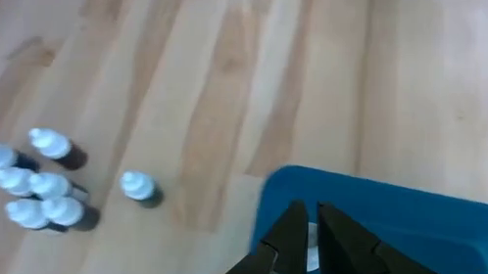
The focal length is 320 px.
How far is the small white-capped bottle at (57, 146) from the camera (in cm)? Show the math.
Real size ≈ 1.7 cm
Endpoints: (51, 158), (64, 136)
Size in the image = √((64 - 51)² + (158 - 136)²) = 26 px
Depth = focal length · real size / size in the image = 320 · 1.7 / 26 = 20.9 cm
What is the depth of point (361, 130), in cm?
27.4
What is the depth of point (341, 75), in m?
0.293
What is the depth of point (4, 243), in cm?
22.2
